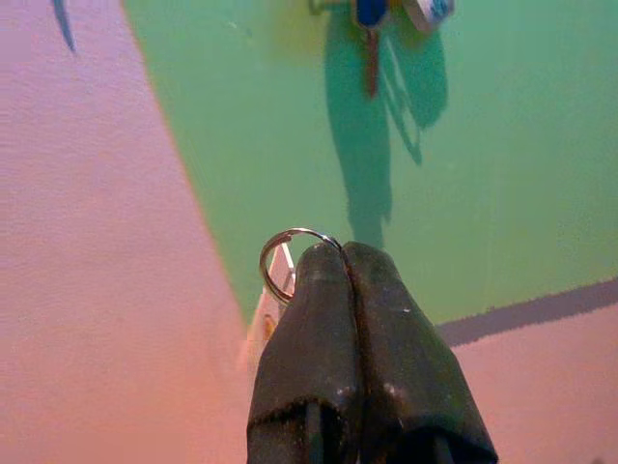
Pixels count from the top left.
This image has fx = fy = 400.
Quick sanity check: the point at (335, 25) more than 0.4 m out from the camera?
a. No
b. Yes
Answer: a
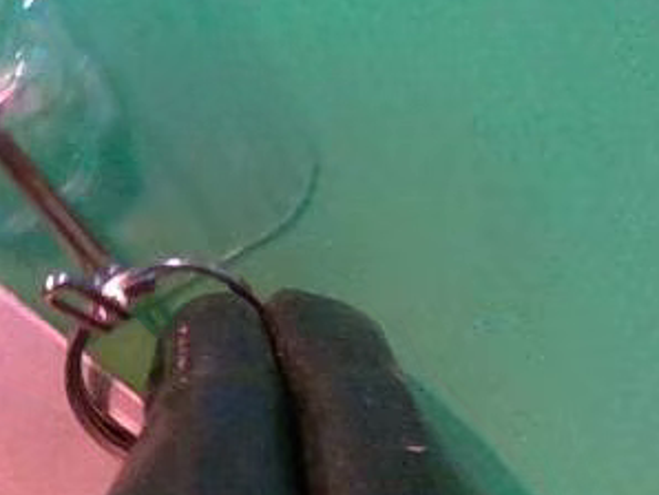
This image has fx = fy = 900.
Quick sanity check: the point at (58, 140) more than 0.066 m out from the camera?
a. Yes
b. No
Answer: a
